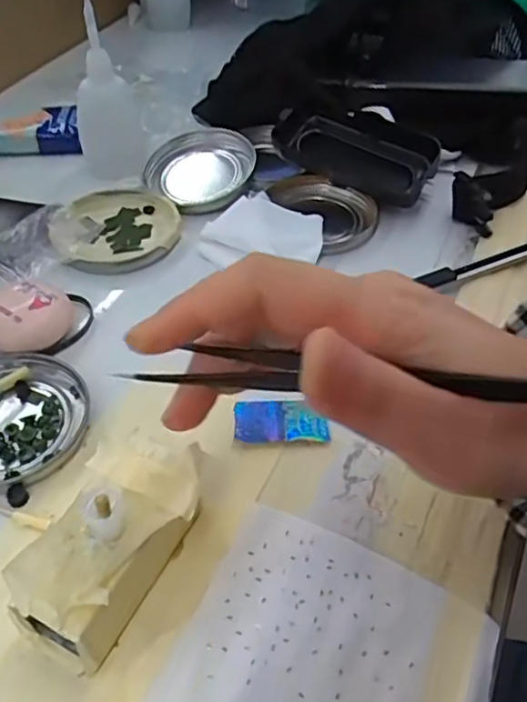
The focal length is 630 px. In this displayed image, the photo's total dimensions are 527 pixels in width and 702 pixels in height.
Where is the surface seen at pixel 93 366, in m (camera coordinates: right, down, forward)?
(-0.090, 0.009, 0.328)

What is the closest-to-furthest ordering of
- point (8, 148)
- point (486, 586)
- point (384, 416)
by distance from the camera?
point (384, 416), point (486, 586), point (8, 148)

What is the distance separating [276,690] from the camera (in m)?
0.217

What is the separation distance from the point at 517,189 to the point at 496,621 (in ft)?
0.954

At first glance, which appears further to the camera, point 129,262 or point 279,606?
point 129,262

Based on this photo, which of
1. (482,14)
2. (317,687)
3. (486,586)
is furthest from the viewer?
(482,14)

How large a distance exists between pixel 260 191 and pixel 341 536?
25.6 centimetres

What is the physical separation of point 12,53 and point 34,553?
1.670ft

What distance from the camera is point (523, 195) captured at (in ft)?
1.405

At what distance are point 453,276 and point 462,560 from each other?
0.174 m

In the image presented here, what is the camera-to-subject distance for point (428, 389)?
16.7cm

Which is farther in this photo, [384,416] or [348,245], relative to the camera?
[348,245]

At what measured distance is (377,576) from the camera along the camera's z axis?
9.70 inches

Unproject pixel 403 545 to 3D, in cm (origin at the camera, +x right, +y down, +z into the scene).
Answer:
(5.8, 8.1, 25.7)

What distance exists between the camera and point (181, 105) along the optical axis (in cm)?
50.4

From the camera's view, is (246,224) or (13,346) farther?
(246,224)

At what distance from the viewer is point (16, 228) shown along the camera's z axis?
400 millimetres

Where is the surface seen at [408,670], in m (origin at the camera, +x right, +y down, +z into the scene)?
(0.052, 0.115, 0.221)

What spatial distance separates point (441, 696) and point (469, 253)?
0.886 feet

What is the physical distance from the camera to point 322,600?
0.240 meters

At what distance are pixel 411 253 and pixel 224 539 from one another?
230 mm

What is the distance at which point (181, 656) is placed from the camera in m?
0.225

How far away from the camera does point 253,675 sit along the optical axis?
221 millimetres
